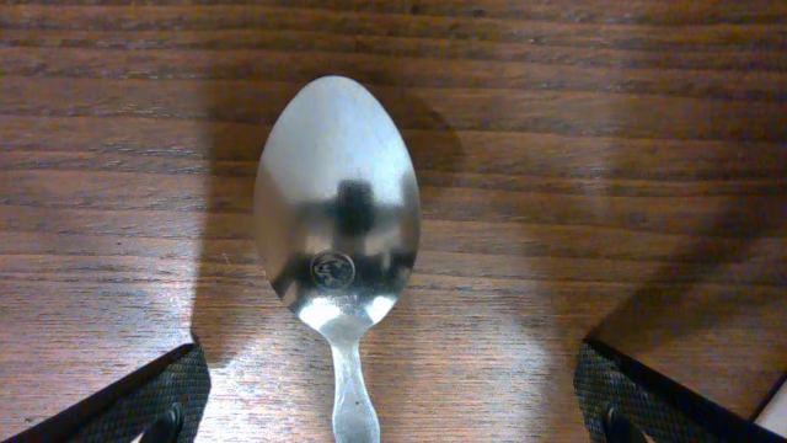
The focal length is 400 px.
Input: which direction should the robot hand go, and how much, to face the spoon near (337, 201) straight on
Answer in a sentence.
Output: 0.8 cm left and 4.7 cm up should do it.
